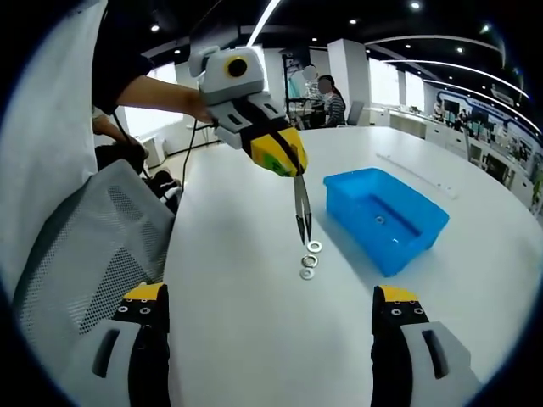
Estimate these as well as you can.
Q: Is point (265, 349) out past 0.09 m from the camera?
A: Yes
Q: Is point (333, 315) out past 0.08 m from the camera?
A: Yes
Q: Is point (227, 283) out past 0.3 m from the camera?
A: No
Q: Is point (366, 201) out past 0.5 m from the camera?
A: No
Q: Is point (180, 292) out past 0.1 m from the camera?
A: Yes
Q: Is point (333, 96) out past 4 m from the camera?
A: No
Q: How far would I have to move to get from point (227, 283) to point (333, 315) in a straight line in m? Reply in plain English.
A: I get 0.118 m.
Q: From where this photo was taken, how far away is point (378, 307) in m? Reply in plain English.
A: Depth: 0.078 m.
